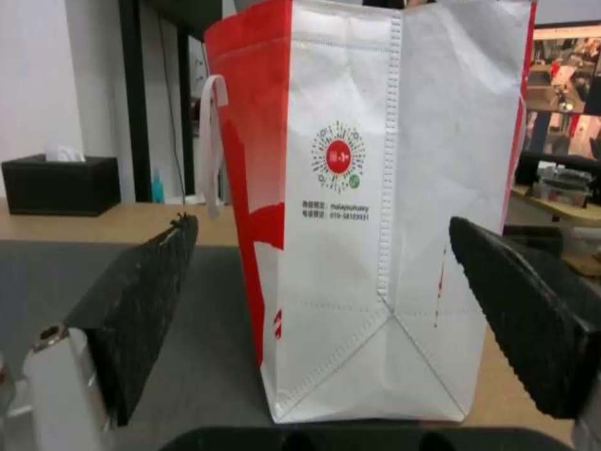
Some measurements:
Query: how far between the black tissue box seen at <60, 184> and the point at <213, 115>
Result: 62.7 centimeters
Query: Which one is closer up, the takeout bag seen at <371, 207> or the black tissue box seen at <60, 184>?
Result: The takeout bag
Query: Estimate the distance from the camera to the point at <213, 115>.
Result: 31.7 centimeters
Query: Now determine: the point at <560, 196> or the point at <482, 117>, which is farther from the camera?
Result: The point at <560, 196>
